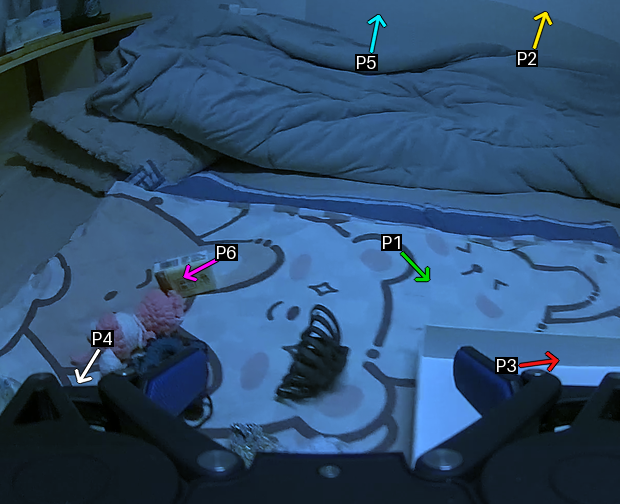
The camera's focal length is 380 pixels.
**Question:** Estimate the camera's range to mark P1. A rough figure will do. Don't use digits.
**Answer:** fifty centimetres

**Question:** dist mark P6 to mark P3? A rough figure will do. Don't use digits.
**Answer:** forty-seven centimetres

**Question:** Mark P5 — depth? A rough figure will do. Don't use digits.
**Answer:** one hundred two centimetres

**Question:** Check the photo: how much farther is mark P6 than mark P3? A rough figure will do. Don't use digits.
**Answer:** ten centimetres

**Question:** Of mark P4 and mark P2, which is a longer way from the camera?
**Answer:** mark P2

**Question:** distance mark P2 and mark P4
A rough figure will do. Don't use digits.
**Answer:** one hundred forty-eight centimetres

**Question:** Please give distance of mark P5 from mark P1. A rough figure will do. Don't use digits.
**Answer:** ninety-three centimetres

